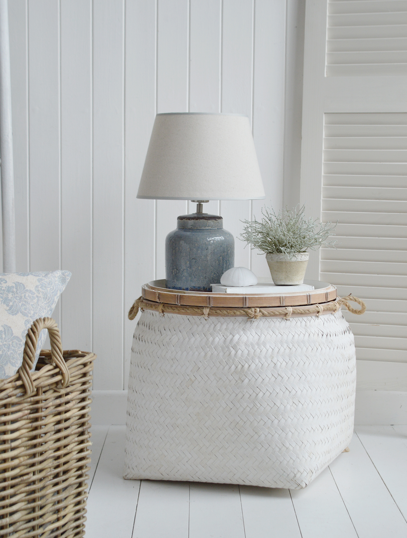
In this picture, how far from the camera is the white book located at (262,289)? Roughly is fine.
1.9 meters

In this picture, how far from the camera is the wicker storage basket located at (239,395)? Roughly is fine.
1.8 meters

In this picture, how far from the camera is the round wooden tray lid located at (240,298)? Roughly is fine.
1.8 meters

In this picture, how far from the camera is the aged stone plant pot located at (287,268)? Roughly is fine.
1.9 meters

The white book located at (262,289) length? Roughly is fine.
0.2 meters

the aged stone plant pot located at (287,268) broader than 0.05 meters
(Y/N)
Y

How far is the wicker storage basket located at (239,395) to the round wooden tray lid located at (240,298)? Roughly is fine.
0.2 meters

